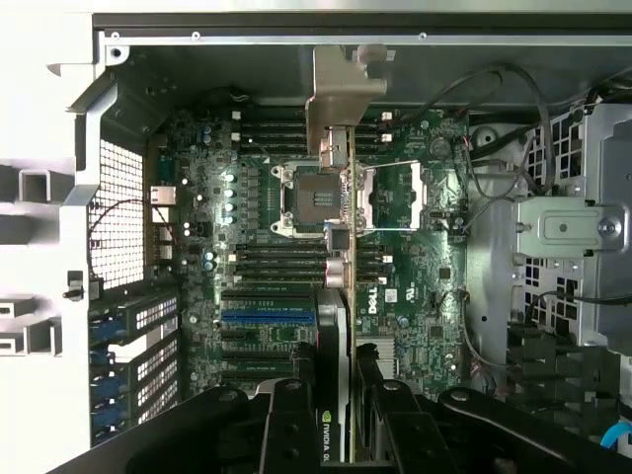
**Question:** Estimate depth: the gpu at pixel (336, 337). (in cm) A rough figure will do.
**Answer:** 14 centimetres

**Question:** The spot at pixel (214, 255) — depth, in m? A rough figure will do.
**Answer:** 0.39 metres

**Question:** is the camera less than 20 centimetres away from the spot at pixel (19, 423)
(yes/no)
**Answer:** no

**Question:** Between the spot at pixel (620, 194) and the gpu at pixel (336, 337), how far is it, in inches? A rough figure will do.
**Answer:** 12 inches

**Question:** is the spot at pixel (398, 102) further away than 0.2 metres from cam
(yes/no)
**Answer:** yes

